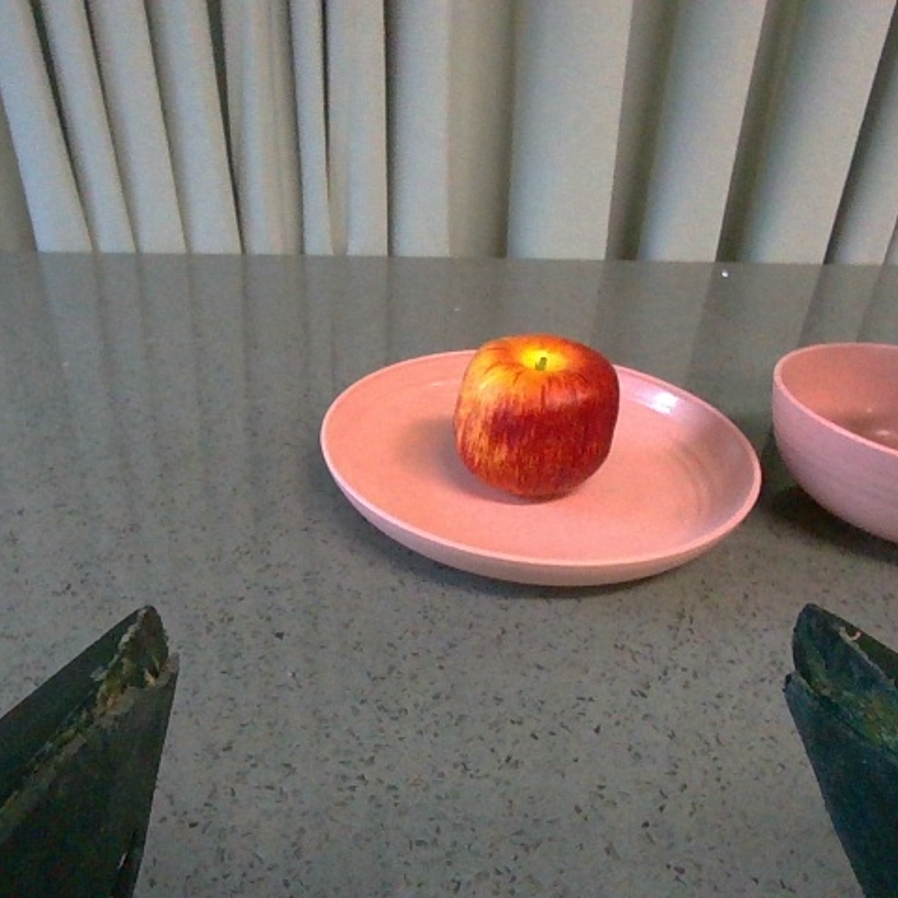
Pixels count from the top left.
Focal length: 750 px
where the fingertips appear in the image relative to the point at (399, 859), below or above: Above.
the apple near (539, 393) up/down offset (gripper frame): 5.7 cm down.
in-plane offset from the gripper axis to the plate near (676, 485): 11.8 cm right and 11.2 cm down.
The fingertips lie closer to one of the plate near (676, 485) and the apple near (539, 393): the apple.
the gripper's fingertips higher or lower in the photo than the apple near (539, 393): Lower.
